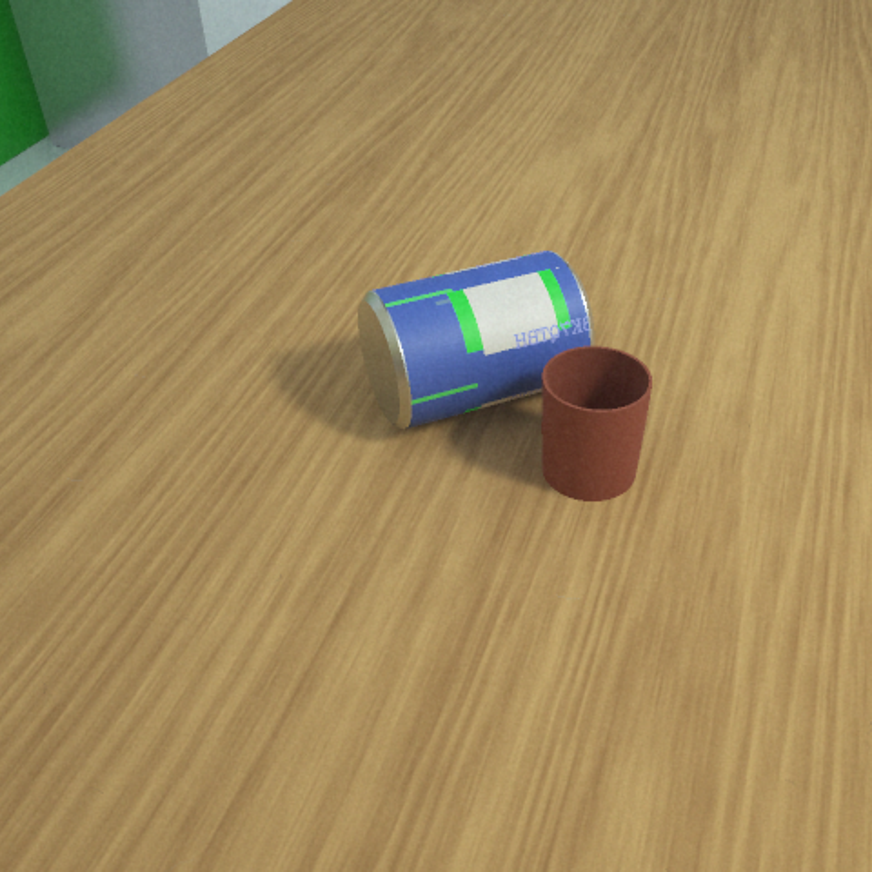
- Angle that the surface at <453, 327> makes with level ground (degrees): 41
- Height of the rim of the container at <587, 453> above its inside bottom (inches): 2.2
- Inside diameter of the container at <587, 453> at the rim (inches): 1.9
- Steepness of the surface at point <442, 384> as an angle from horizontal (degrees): 83
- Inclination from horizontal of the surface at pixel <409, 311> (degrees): 19
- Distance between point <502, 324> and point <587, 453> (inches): 3.2
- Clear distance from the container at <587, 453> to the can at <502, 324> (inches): 0.8
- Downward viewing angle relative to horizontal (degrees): 40
